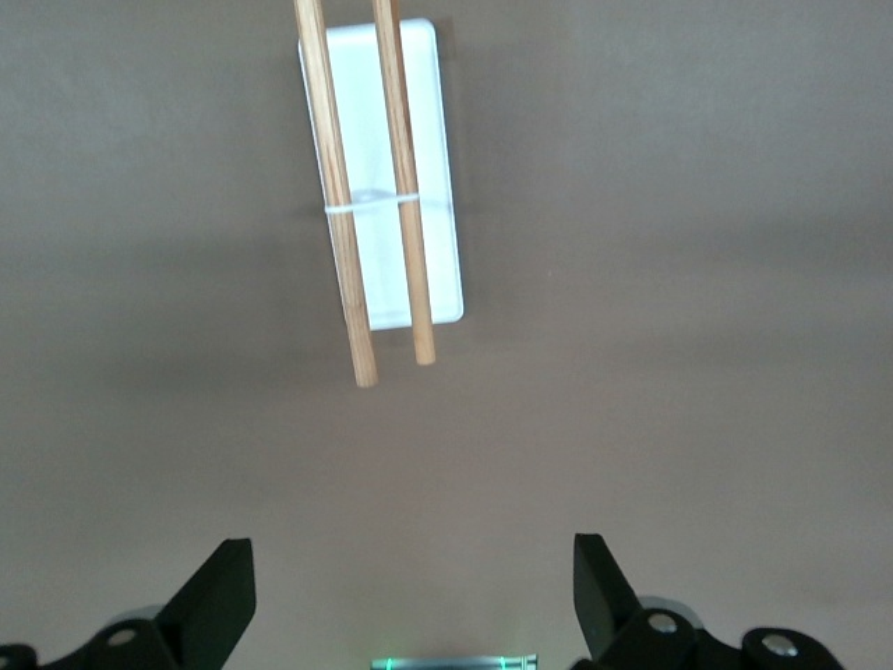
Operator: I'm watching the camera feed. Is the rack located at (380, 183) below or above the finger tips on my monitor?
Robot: above
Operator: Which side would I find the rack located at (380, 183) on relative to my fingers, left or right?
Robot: left
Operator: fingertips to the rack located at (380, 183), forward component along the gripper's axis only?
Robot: 0.290m
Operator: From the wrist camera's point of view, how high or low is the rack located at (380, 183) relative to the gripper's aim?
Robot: 0.165m up
